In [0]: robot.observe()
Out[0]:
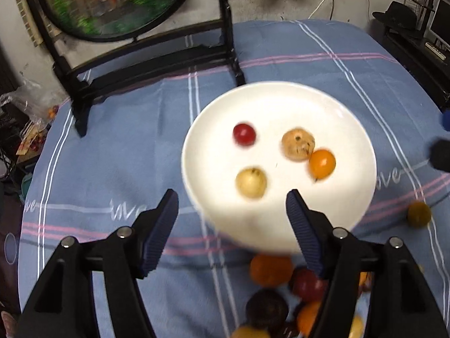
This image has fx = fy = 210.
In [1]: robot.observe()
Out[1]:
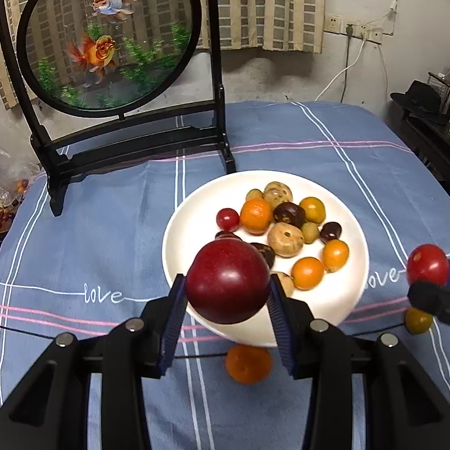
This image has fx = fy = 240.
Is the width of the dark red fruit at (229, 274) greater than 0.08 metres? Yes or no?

No.

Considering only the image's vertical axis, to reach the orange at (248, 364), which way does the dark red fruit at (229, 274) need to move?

Down.

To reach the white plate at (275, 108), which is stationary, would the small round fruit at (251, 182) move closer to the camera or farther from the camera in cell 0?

Farther.

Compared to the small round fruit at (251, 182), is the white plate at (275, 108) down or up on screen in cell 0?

Up.

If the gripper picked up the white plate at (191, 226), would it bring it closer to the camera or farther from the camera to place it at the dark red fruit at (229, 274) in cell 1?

Closer.

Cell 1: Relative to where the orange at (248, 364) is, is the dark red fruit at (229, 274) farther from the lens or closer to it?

Closer.

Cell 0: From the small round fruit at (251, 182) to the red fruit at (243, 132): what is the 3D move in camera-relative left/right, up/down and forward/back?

Left 0.005 metres, then up 0.055 metres, then forward 0.056 metres.

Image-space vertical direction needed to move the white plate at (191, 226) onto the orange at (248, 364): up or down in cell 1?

Down.

